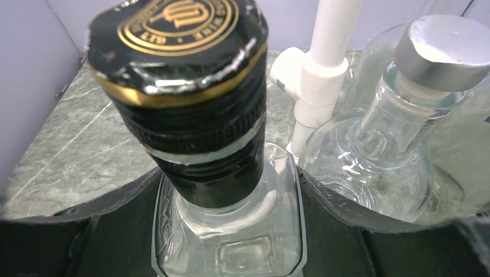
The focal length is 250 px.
[request] Which way should the end effector shift to line up with the silver cap @ (x=443, y=47), left or right?
[reply] right
[request] Tell the distance of the fingers tips to the black-and-gold cap @ (x=175, y=50). [centimetres] Leave out the unit.
[reply] 10.4
[request] How far away is the black-and-gold label from the hand's fingertips? [centimetres] Leave out the unit.
[reply] 10.3
